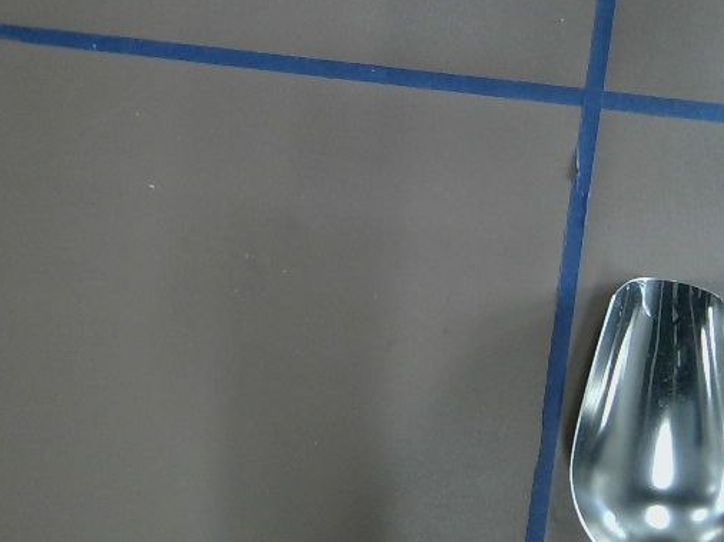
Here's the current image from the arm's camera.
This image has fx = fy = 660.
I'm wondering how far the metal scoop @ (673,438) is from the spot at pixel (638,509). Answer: 4.0 centimeters
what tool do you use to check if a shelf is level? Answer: a spirit level
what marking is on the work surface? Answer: crossing blue lines
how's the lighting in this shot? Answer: It's fairly dim overall, with bright reflections at the lower right.
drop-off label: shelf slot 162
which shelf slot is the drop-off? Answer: The drop-off is shelf slot 162.
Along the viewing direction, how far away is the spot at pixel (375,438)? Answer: 37.2 centimeters
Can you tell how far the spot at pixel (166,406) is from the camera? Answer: 38.3 centimeters
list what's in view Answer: A shiny metal scoop, partly cut off at the right edge, on a grey surface with blue lines.
